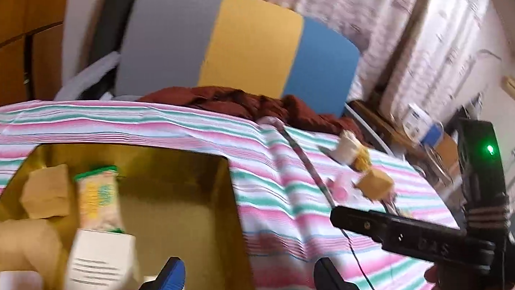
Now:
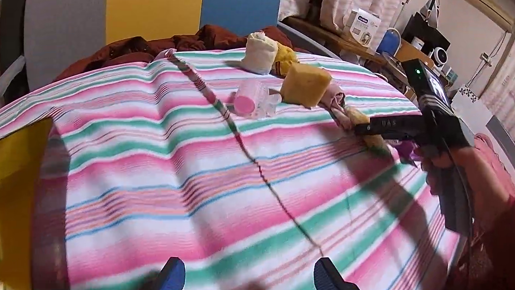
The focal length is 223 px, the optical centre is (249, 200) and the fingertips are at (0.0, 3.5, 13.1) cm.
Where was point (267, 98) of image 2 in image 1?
[352, 190]
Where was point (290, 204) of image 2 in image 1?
[363, 267]
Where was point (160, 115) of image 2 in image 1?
[282, 182]
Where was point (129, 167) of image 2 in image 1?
[273, 218]
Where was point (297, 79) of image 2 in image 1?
[372, 180]
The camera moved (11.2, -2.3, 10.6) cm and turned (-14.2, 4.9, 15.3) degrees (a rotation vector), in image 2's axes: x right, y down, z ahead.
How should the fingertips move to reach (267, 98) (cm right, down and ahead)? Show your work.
In image 1: (352, 190)
Lens distortion: too large to triangulate
Estimated depth ≈ 26.5 cm
Right of the camera ≈ 2.4 cm
Down from the camera ≈ -13.1 cm
From the fingertips = (right, down, depth) − fingertips = (2.4, -13.1, 26.5) − (0.0, 3.5, 13.1) = (2.4, -16.6, 13.4) cm
Would closing now pinch that exact spot? no
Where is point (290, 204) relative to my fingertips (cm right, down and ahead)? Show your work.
In image 1: (363, 267)
Lens distortion: too large to triangulate
Estimated depth ≈ 19.5 cm
Right of the camera = (x − centre x) × depth ÷ focal length = (290 − 249) × 19.5 ÷ 223 = 3.6 cm
Down from the camera = (y − centre y) × depth ÷ focal length = (204 − 200) × 19.5 ÷ 223 = 0.3 cm
From the fingertips = (right, down, depth) − fingertips = (3.6, 0.3, 19.5) − (0.0, 3.5, 13.1) = (3.6, -3.2, 6.4) cm
Would closing now pinch that exact spot? no
